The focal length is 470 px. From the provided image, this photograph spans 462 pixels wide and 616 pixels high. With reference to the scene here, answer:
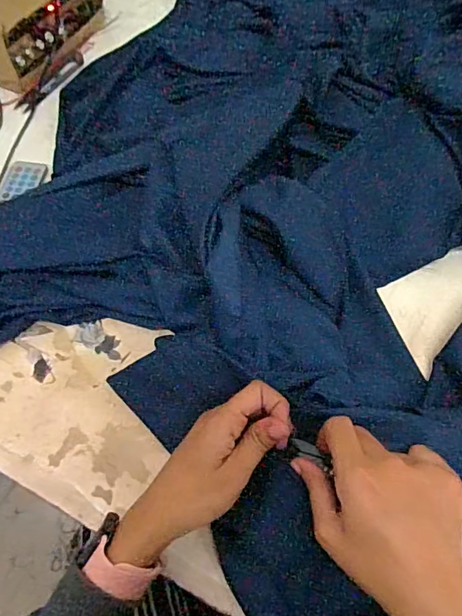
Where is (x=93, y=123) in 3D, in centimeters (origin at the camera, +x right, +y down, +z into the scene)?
(-15.4, -20.3, 55.3)

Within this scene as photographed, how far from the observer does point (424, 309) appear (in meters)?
0.46

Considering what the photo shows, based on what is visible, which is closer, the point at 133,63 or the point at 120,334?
the point at 120,334

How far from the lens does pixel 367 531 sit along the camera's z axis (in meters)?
0.27

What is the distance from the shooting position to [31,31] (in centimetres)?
61.0

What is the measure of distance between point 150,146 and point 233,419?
1.038ft

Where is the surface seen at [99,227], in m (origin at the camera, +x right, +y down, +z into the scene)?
(-0.125, -0.074, 0.457)

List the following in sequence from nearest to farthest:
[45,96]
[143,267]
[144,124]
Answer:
[143,267]
[144,124]
[45,96]

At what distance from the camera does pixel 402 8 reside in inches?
21.85

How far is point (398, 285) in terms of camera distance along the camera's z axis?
47.2 centimetres

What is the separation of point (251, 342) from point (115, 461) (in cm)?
15.4

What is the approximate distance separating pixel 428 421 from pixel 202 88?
427 mm

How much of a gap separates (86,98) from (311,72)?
26.0 cm

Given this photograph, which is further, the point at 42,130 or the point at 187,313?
the point at 42,130

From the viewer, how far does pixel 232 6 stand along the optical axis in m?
0.64

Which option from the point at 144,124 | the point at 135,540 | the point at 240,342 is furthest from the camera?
the point at 144,124

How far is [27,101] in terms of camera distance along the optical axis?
1.983 ft

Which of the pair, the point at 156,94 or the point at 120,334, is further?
the point at 156,94

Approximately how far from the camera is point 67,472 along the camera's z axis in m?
0.39

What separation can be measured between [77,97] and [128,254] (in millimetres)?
253

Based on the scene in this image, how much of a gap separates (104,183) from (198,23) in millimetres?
290

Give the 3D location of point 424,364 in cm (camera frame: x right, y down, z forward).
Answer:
(17.5, 5.2, 42.0)

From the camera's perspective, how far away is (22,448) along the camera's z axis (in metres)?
0.40
